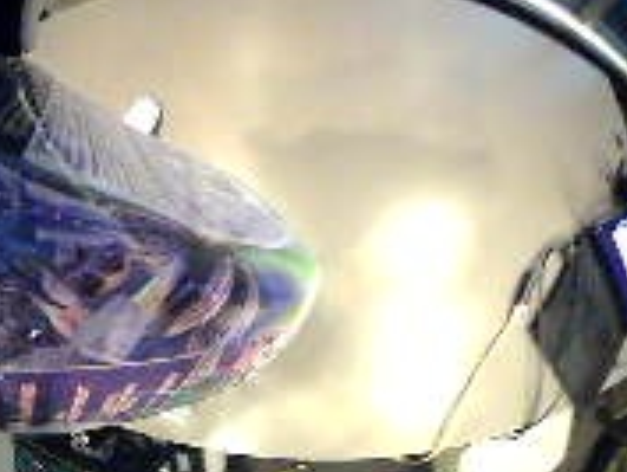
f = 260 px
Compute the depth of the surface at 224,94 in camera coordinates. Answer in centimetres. ~38.4 cm.
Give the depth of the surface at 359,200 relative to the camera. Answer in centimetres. ~38.0 cm.
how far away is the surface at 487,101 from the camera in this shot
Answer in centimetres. ~42.8 cm.
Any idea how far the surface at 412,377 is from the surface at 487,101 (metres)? ~0.508 m.
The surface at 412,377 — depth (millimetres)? ~351 mm.
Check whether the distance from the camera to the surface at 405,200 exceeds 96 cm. Nope.
